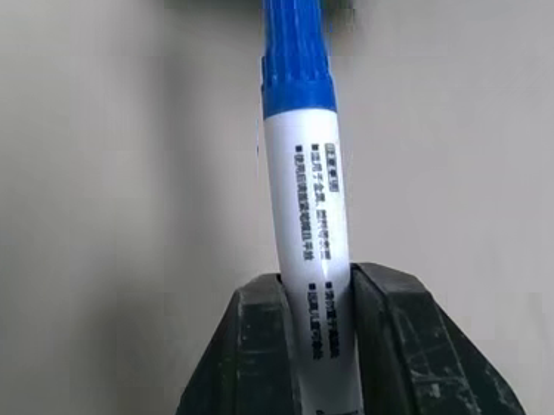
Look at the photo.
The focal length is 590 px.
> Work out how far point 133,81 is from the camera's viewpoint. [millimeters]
163 mm
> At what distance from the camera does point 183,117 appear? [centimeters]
16.1 cm
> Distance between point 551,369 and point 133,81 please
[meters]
0.134 m
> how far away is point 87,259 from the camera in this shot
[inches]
5.9 in
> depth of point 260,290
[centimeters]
8.8 cm
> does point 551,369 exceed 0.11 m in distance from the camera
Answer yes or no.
yes
